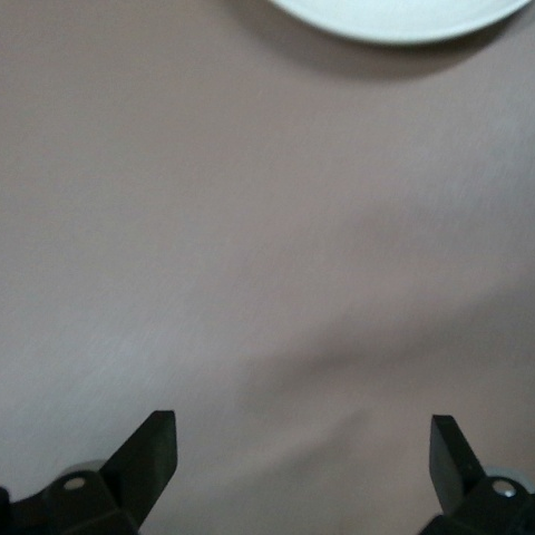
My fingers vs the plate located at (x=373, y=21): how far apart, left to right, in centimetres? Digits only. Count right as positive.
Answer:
3.2
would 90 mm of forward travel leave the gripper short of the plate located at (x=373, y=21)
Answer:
no
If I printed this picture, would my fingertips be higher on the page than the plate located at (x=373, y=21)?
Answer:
no
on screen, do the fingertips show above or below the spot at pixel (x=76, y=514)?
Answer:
above
